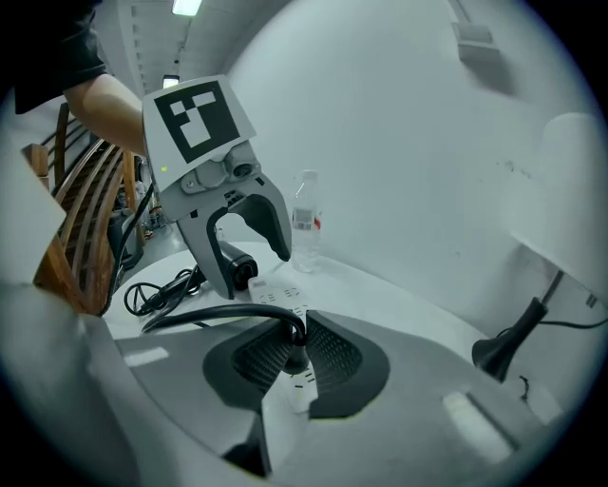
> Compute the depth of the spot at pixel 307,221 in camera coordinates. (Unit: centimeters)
28.9 centimeters
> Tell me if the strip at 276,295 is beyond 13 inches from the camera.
No
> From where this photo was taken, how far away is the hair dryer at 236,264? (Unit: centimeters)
24.7 centimeters
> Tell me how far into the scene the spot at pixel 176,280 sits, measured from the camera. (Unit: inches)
8.1 inches
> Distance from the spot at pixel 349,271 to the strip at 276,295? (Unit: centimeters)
20.3 centimeters
